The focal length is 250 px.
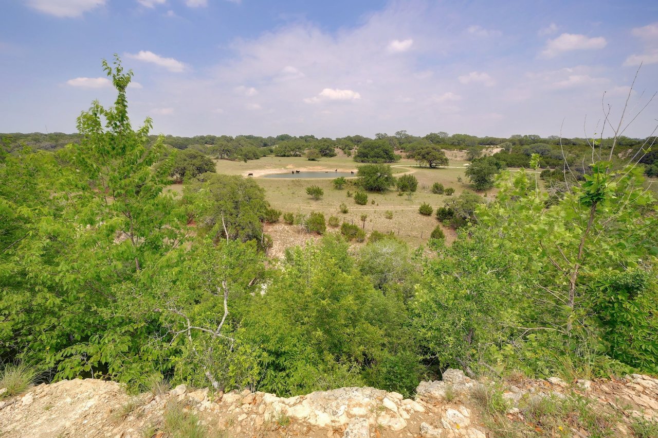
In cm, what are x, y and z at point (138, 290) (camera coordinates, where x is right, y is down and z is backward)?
(-508, 190, -662)

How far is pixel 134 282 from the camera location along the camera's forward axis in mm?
7332

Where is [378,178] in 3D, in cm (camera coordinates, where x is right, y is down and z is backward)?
(935, -764, -4741)

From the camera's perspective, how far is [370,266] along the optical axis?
1911cm

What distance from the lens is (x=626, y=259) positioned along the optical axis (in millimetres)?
4676

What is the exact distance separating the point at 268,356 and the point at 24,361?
531 centimetres

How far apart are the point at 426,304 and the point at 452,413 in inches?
152

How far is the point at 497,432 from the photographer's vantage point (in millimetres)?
3443

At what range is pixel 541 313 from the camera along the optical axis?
6.06 m

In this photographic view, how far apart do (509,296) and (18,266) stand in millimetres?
12232

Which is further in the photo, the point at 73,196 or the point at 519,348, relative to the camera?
the point at 73,196

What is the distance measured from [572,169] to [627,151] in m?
17.0

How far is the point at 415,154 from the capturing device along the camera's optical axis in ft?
239

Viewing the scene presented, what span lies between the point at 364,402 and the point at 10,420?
5725 mm

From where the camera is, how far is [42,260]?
704 centimetres

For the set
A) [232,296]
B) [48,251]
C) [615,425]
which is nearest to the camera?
[615,425]

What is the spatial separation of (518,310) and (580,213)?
2.69 meters

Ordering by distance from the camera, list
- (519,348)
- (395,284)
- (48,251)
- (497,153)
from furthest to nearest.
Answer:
(497,153)
(395,284)
(48,251)
(519,348)

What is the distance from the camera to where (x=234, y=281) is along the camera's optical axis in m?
13.2

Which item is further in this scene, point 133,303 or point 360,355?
point 360,355

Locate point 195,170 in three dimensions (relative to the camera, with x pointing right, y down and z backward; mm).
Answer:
(-25401, -9263, -47219)

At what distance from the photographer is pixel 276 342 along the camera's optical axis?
8.26 metres

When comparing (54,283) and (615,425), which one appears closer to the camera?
(615,425)
